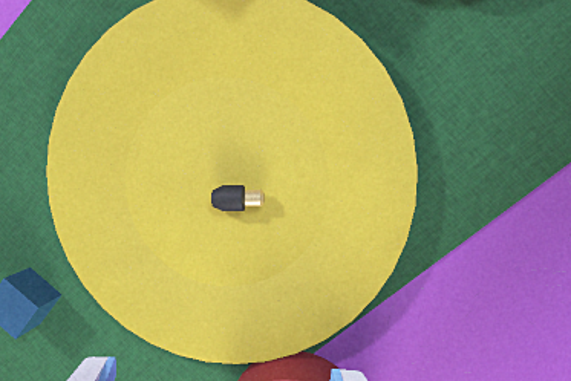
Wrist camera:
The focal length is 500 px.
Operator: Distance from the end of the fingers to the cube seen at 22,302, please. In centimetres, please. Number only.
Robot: 28.9
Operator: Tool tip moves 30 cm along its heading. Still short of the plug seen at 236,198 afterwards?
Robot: No.
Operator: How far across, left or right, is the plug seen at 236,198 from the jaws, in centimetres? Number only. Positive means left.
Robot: -0.2
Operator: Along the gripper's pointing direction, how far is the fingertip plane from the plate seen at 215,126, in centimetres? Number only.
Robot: 24.8
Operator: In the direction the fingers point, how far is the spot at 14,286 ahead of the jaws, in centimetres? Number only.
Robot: 22.6
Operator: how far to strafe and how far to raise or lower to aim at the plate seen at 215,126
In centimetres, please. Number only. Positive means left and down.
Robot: 1.3, -2.6
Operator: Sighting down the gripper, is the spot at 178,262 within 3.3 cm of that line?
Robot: No.
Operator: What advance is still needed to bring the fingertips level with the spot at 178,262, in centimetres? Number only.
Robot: 23.7
